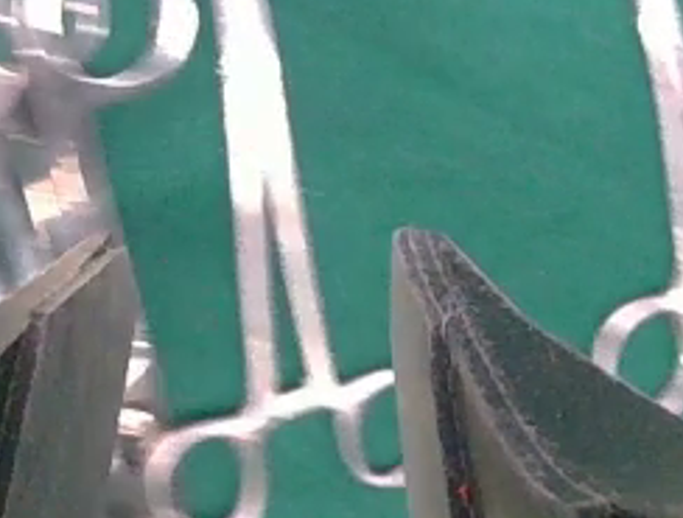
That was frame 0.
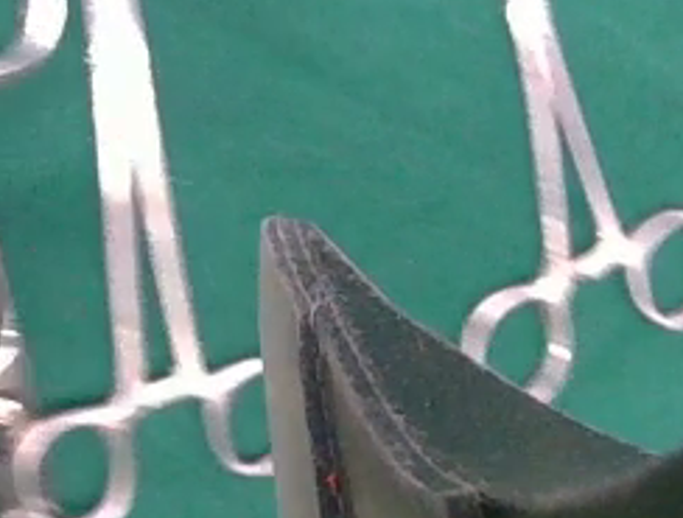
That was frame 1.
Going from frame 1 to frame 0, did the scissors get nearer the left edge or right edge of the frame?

Right edge.

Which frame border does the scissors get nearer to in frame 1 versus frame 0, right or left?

Left.

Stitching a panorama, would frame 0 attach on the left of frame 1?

Yes.

